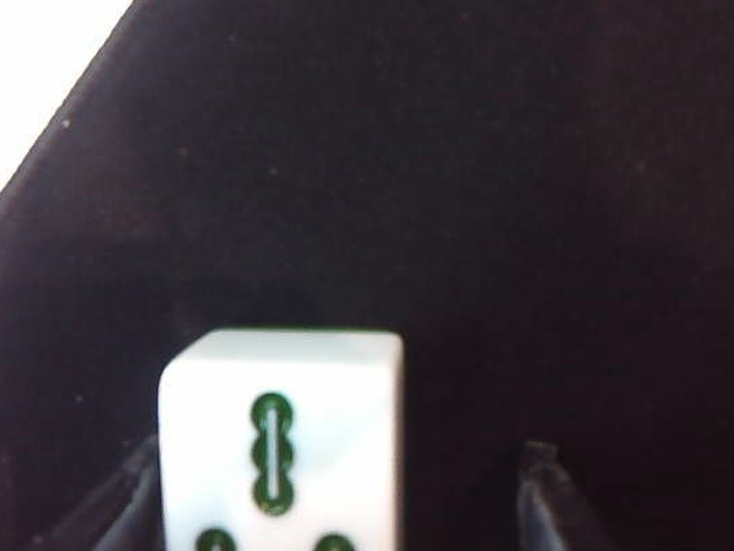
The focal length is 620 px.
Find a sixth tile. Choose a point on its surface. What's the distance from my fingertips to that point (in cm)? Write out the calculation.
Where the fingertips would meet: at (339, 473), depth: about 9.5 cm
Sixth tile: at (281, 443), depth: about 8.7 cm
Forward = object depth - fingertip depth = 8.7 - 9.5 = -0.8 cm
Right of the fingertips: about -0.7 cm
Down from the fingertips: about -0.7 cm
Straight-line distance = sqrt(forward^2 + right^2 + down^2) = sqrt((-0.8)^2 + (-0.7)^2 + (-0.7)^2) = 1.3 cm
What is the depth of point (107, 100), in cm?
10.3
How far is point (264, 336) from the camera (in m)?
0.098
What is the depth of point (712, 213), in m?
0.098
